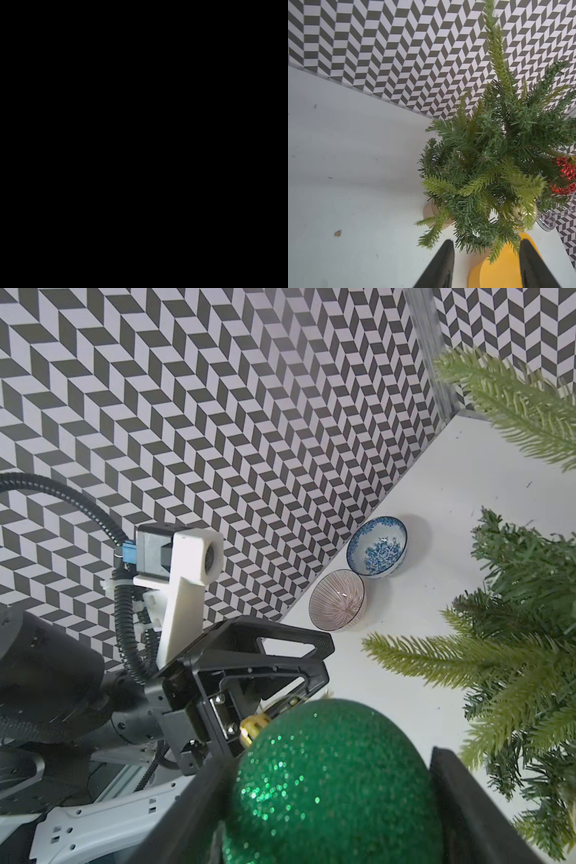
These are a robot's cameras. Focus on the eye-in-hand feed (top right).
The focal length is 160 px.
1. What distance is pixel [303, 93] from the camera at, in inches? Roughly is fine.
Somewhere near 17 inches.
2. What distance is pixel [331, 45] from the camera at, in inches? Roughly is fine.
Somewhere near 18 inches.
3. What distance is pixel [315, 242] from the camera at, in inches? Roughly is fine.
Somewhere near 12 inches.
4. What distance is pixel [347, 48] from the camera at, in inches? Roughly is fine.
Somewhere near 18 inches.
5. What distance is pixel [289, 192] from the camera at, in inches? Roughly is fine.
Somewhere near 14 inches.
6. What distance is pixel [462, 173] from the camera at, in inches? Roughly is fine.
Somewhere near 9 inches.
